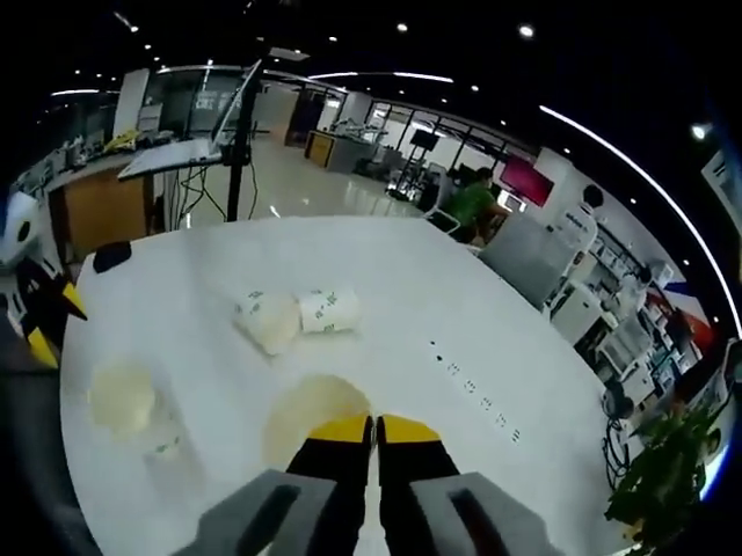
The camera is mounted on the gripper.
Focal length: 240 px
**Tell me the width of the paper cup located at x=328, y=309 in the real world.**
It's about 5.7 cm across.

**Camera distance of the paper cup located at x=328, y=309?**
Close to 32.2 cm.

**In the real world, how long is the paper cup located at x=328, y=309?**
Estimated 8.1 cm.

